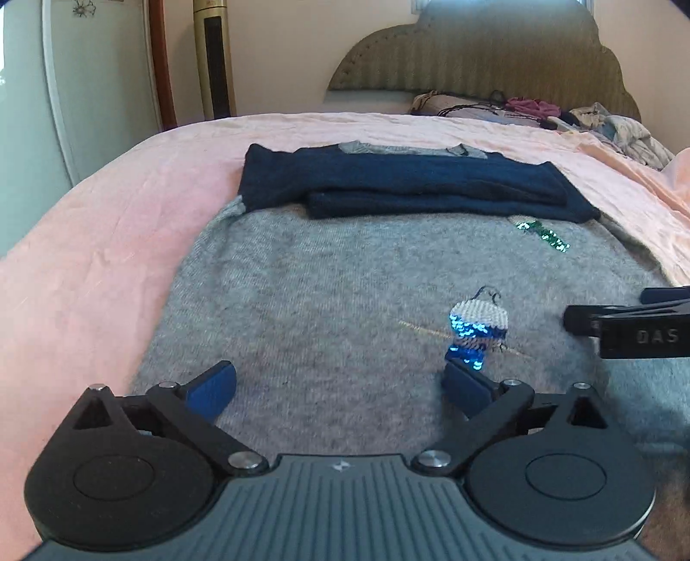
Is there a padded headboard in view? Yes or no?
Yes.

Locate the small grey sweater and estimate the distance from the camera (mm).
(337, 294), 182 mm

